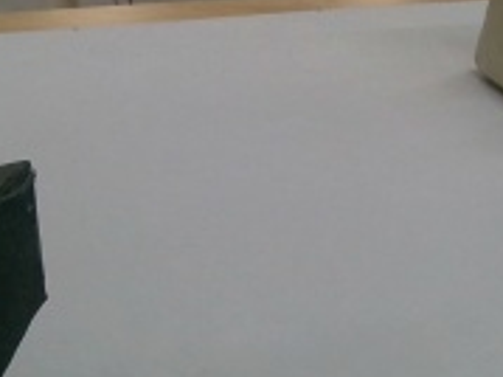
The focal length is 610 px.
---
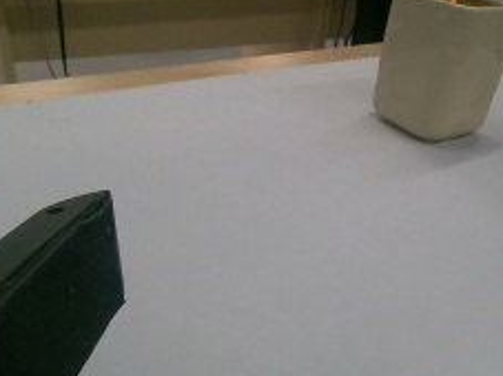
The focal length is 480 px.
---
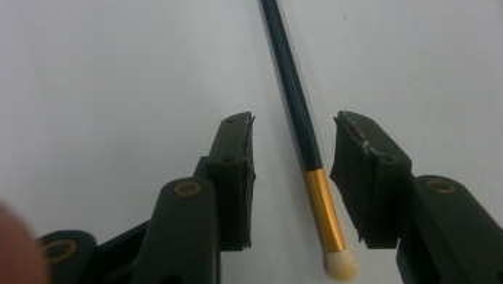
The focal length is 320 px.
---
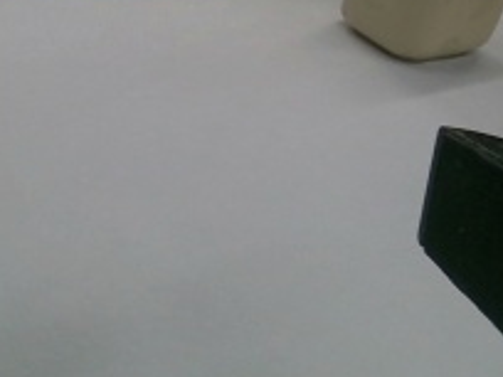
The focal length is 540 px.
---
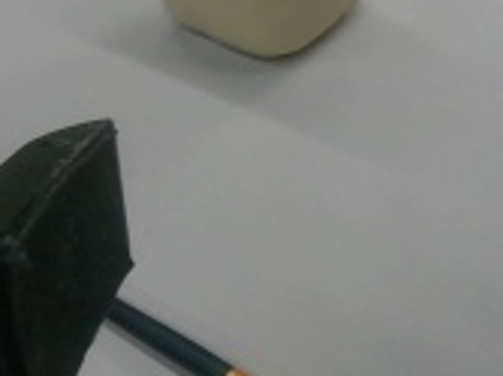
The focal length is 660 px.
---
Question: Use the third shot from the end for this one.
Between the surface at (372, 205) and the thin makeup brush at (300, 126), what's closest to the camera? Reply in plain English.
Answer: The surface at (372, 205).

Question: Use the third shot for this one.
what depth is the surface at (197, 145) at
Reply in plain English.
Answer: Looks like 13.7 cm.

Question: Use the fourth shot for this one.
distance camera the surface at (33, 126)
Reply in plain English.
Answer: It's about 26.1 cm away.

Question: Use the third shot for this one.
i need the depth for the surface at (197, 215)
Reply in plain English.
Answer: The depth is 6.6 cm.

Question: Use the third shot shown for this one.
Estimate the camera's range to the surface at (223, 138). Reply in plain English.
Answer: 9.1 cm from the camera.

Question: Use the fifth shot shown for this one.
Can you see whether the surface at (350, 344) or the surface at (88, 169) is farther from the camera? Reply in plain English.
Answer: That would be the surface at (350, 344).

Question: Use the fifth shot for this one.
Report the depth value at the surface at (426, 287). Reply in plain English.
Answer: Looks like 20.9 cm.

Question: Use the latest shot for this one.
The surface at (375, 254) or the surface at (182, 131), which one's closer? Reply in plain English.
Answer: The closer one is the surface at (375, 254).

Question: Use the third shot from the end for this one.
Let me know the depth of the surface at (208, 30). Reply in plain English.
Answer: Maybe 13.8 cm.

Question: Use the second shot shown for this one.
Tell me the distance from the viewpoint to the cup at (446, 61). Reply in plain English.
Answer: The cup at (446, 61) sits about 34.9 cm away.

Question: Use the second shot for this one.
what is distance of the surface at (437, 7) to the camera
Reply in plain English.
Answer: It's roughly 34.1 cm from the lens.

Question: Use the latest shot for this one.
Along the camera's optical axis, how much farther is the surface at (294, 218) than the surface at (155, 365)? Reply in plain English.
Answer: My estimate is 3.4 cm.

